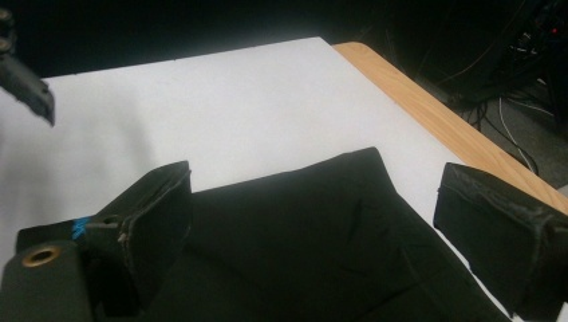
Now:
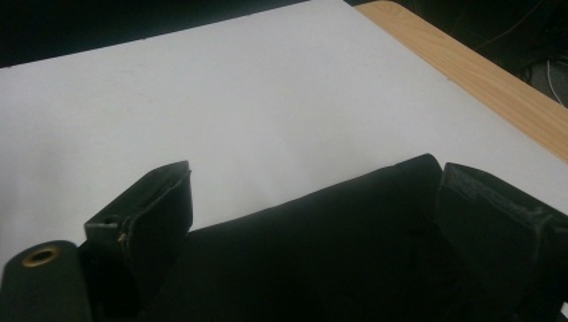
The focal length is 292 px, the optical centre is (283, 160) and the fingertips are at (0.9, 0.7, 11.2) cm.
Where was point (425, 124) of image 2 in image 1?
[373, 130]
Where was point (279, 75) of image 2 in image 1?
[274, 93]
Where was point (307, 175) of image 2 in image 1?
[282, 160]
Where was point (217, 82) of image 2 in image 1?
[230, 95]
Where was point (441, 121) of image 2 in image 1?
[384, 129]
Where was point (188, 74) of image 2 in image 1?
[210, 88]
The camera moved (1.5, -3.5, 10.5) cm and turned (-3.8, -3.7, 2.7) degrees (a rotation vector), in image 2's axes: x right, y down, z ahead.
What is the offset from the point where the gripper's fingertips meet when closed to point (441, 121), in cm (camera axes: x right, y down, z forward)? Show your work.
Match in image 1: (384, 129)
Lens distortion: small
Corrected for the turn = (384, 129) rotated by (3.8, 3.7, -2.7) degrees = (405, 103)
Disparity in x = 405 − 441 = -36 px
Pixels from centre = 405 − 283 = 122 px
Depth = (focal length × move right − pixels from centre × move ahead) / disparity = (292 × 1.5 − 122 × 10.5) / (-36) = (438 − 1281) / (-36) = -843 / (-36) = 23.4 cm
Right of the camera = (x − centre x) × depth / focal length = (441 − 283) × 23.4 / 292 = 12.7 cm
Down from the camera = (y − centre y) × depth / focal length = (121 − 160) × 23.4 / 292 = -3.1 cm
Offset = (right, down, depth) − fingertips = (12.7, -3.1, 23.4) − (0.9, 0.7, 11.2) = (11.8, -3.8, 12.2) cm
If I closed now, would that point be between the fingertips? no
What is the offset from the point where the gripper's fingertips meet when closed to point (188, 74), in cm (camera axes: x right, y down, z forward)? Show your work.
Match in image 1: (210, 88)
Lens distortion: small
Corrected for the turn = (210, 88) rotated by (3.8, 3.7, -2.7) degrees = (225, 71)
Disparity in x = 225 − 188 = 37 px
Pixels from centre = 225 − 283 = -58 px
Depth = (focal length × move right − pixels from centre × move ahead) / disparity = (292 × 1.5 − (-58) × 10.5) / 37 = (438 − (-609)) / 37 = 1047 / 37 = 28.3 cm
Right of the camera = (x − centre x) × depth / focal length = (188 − 283) × 28.3 / 292 = -9.2 cm
Down from the camera = (y − centre y) × depth / focal length = (74 − 160) × 28.3 / 292 = -8.3 cm
Offset = (right, down, depth) − fingertips = (-9.2, -8.3, 28.3) − (0.9, 0.7, 11.2) = (-10.1, -9.0, 17.1) cm
If I closed now, would that point be between the fingertips? no
